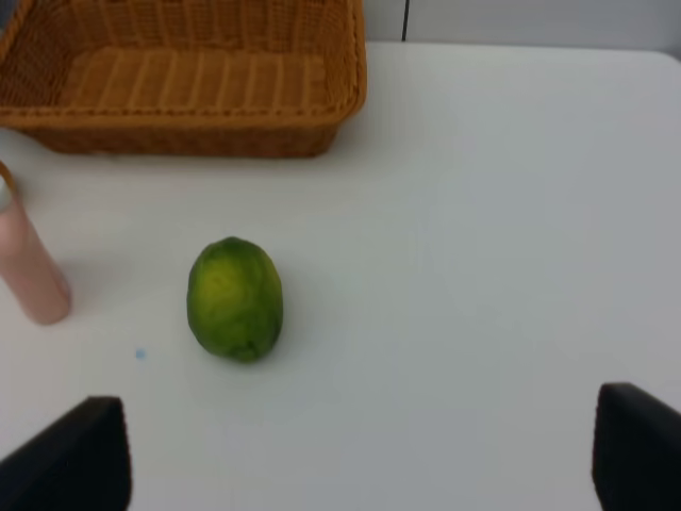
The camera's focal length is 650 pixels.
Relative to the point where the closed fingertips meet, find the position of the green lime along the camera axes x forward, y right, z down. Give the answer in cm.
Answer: 25.2, -6.4, -0.5
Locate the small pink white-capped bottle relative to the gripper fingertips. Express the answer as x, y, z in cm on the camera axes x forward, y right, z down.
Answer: 26.5, -18.7, -2.2
